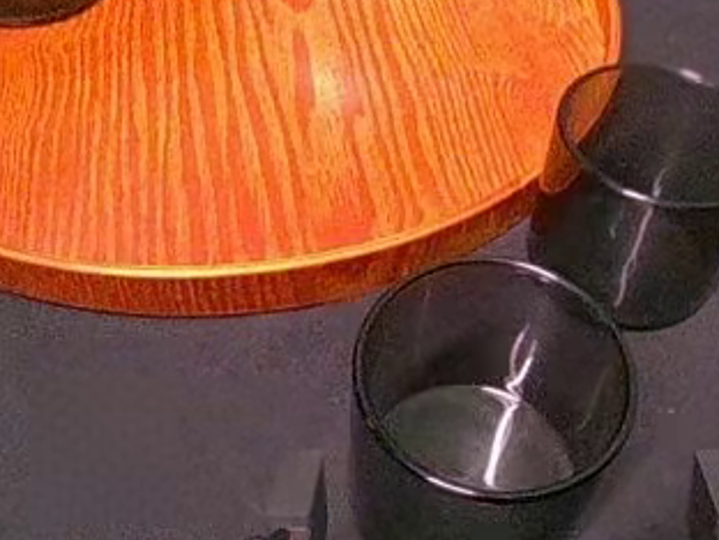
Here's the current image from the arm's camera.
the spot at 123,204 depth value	31.1 centimetres
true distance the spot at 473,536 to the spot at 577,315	6.3 centimetres
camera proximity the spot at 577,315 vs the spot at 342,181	the spot at 577,315
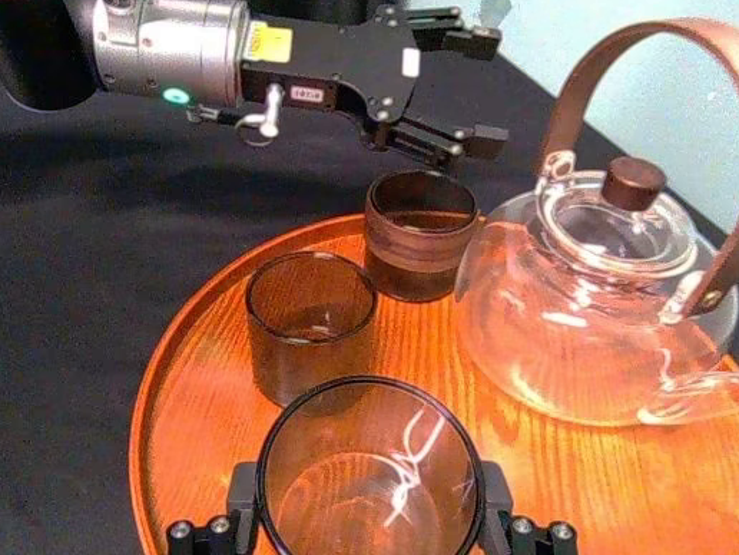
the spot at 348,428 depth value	19.4 centimetres
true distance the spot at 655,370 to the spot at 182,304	27.1 centimetres
